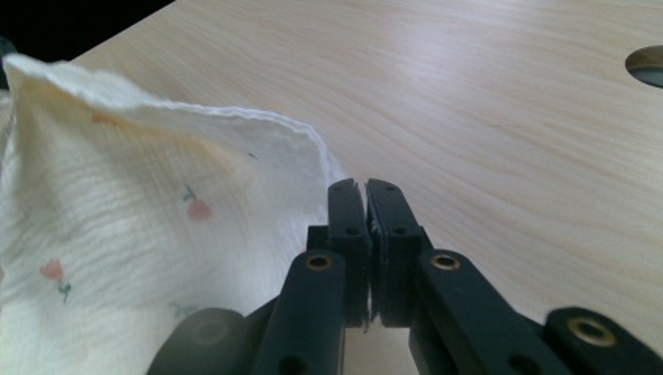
Camera-wise, the spot at pixel [307, 108] or the spot at pixel [179, 207], which is closer?
spot at pixel [179, 207]
Camera-wise, the spot at pixel [555, 58] or the spot at pixel [341, 27], which is closer?
spot at pixel [555, 58]
Camera-wise, the spot at pixel [38, 232] or the spot at pixel [529, 258], which is closer?
spot at pixel [529, 258]
The spot at pixel [299, 211] — depth? (in mm) A rough figure will do. Just the number.
185
Estimate the real-world distance between the spot at pixel [307, 108] and the spot at pixel [341, 27]. (in mm) A rough figure will do. Just the number.
123
distance the spot at pixel [529, 258] and the spot at pixel [299, 211]
(in mm) A rough figure will do. Just the number.
122
In three-dimensional space, how far apart are the spot at pixel [555, 58] and the spot at pixel [179, 207]? (in mm) A rough figure will do. Just the number.
289
